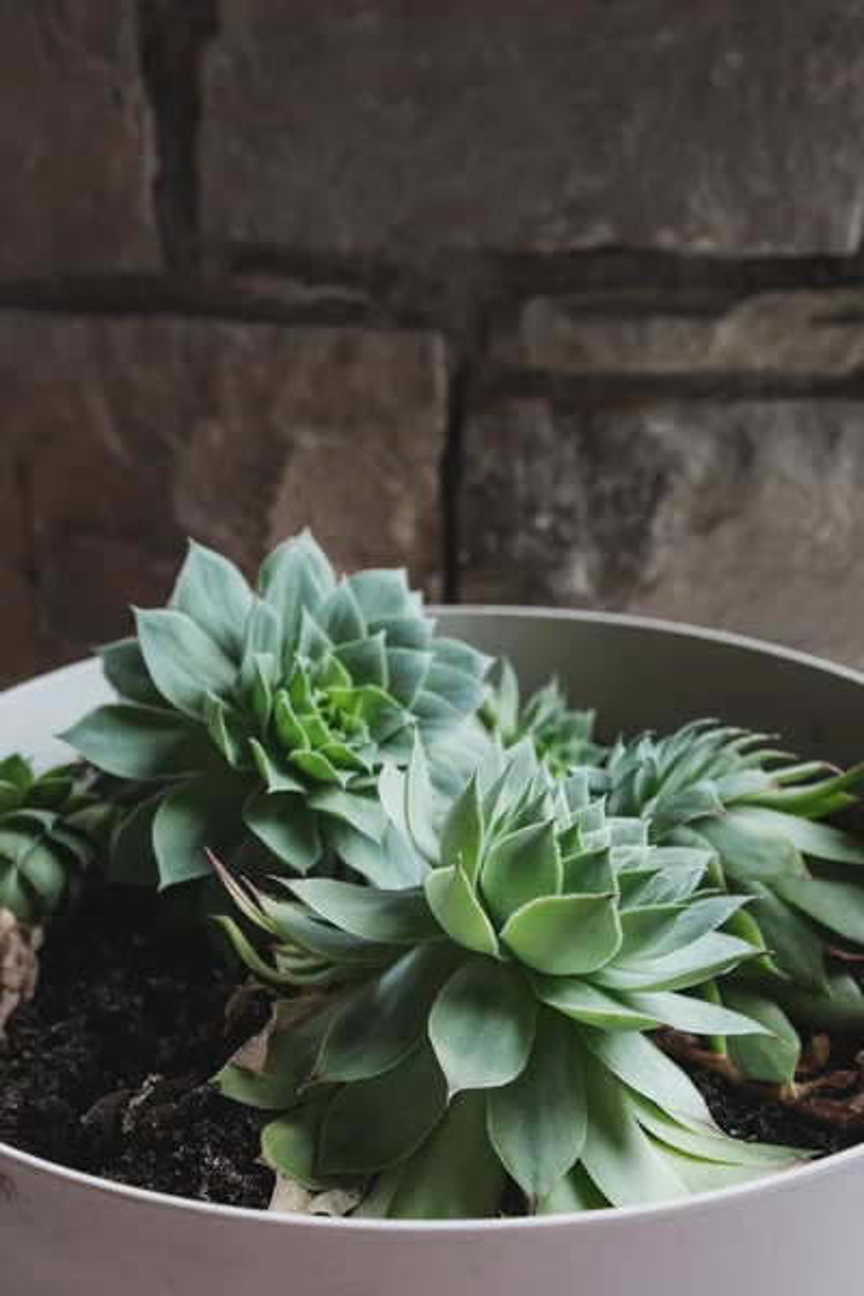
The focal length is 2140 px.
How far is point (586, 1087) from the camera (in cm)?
43.9
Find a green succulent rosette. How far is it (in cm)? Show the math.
Pixel: (495, 1009)
Endpoints: (219, 1078), (754, 953)
Apparent size = √((754 - 219)² + (1078 - 953)²) = 549 px
Real size ≈ 11.2 cm
Distance from the camera = focal length · real size / apparent size = 2140 · 11.2 / 549 = 43.7 cm
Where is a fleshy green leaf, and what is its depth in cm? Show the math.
Pixel: (543, 1111)
Endpoints: (530, 1210), (558, 1014)
Apparent size = √((558 - 530)² + (1210 - 1014)²) = 198 px
Real size ≈ 3.9 cm
Distance from the camera = focal length · real size / apparent size = 2140 · 3.9 / 198 = 42.2 cm
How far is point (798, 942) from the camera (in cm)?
50.8
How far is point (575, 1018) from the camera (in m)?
0.435
